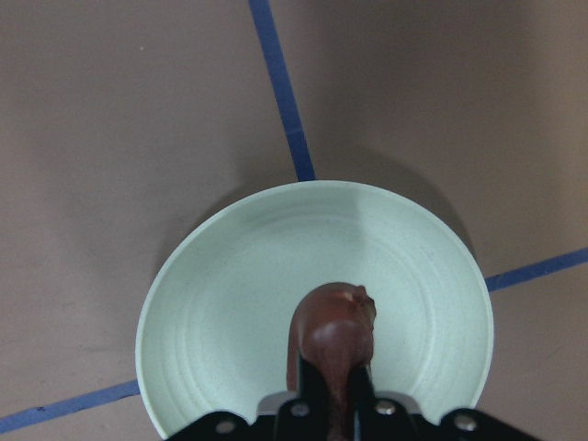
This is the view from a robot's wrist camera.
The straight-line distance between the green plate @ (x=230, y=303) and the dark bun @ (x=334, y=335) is 11.8 centimetres.
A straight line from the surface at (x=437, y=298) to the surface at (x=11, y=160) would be 24.7 centimetres long.
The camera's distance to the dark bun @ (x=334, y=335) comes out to 14.1 centimetres.
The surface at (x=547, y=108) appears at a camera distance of 24.1 centimetres.
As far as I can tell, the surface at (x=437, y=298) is 25.3 centimetres from the camera.
